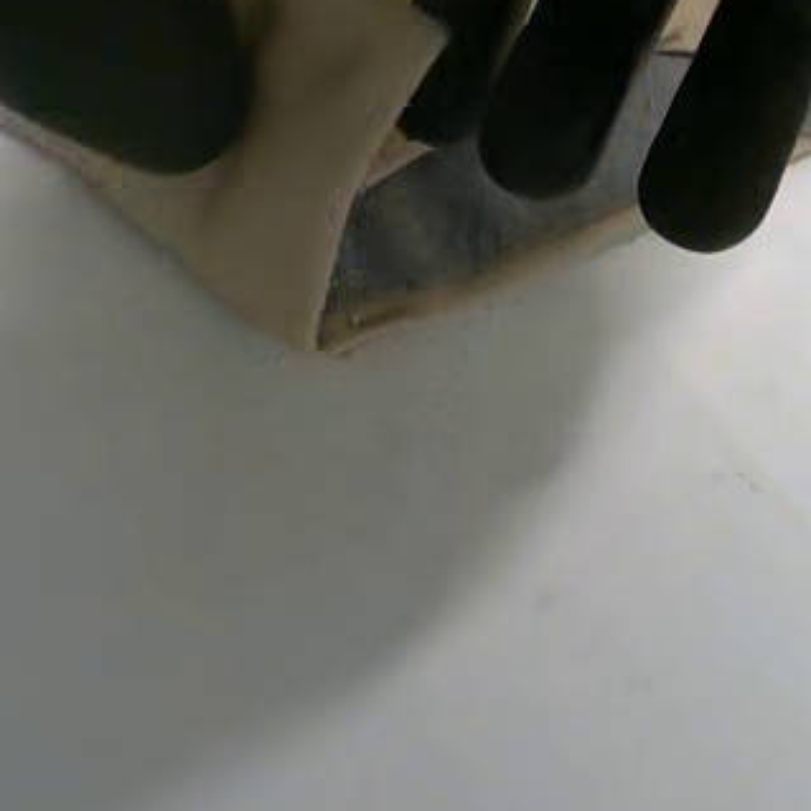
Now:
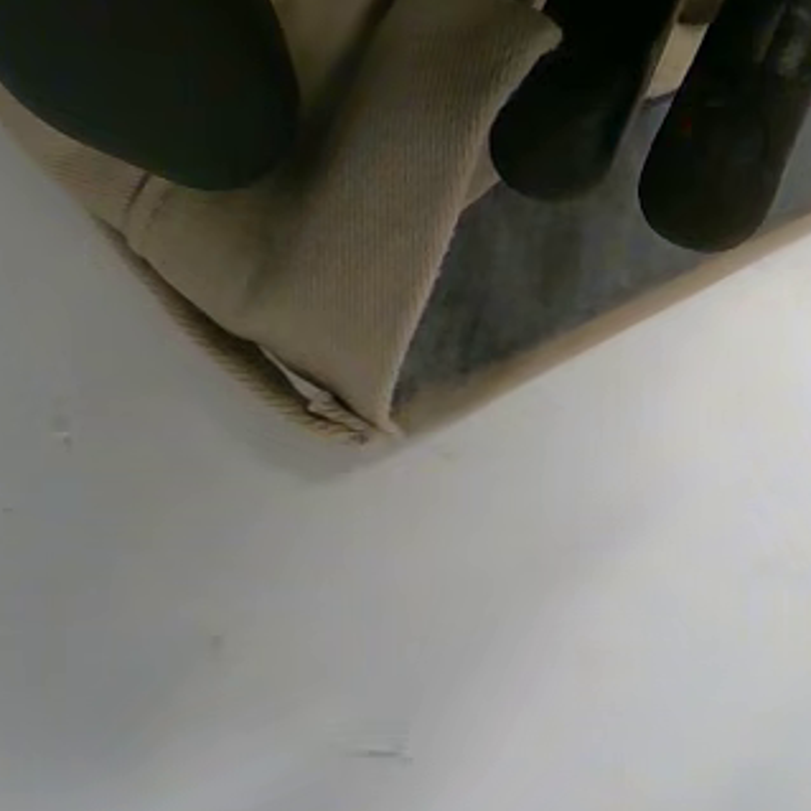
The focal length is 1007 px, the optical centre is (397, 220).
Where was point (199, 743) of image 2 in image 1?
out of view
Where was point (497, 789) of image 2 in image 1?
out of view
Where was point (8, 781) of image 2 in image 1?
out of view
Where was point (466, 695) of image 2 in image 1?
out of view
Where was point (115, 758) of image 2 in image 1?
out of view
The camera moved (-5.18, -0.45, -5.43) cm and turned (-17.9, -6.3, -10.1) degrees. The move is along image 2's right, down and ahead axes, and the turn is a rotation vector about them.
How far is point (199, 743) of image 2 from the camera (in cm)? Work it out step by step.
Same point in image 1: out of view, so can't triangulate
Depth by eye ≈ 13.8 cm
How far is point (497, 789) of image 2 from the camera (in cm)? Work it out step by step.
Same point in image 1: out of view, so can't triangulate
Depth by eye ≈ 14.5 cm
